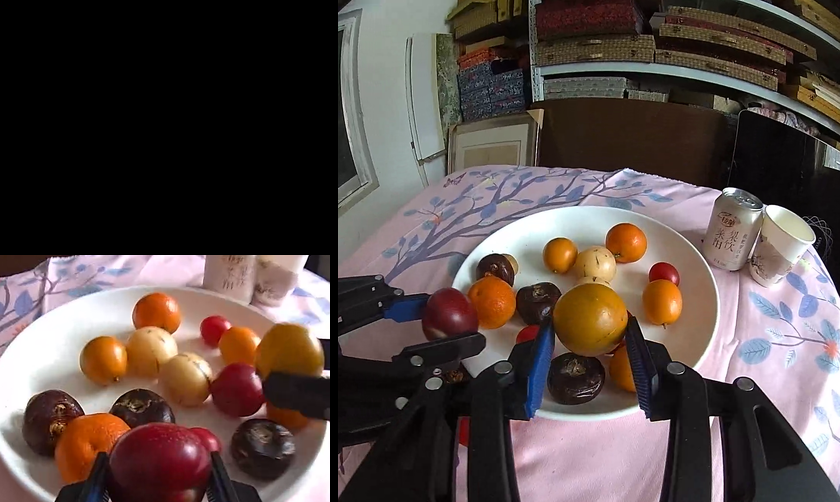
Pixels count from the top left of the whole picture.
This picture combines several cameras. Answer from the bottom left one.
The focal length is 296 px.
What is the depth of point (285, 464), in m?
0.162
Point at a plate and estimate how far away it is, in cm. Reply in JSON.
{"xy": [3, 379], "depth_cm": 20.2}
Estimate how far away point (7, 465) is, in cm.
14.4
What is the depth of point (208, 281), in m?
0.336
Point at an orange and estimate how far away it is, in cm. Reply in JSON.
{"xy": [84, 443], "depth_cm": 14.4}
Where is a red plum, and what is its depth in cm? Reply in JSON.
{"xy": [156, 472], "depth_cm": 9.2}
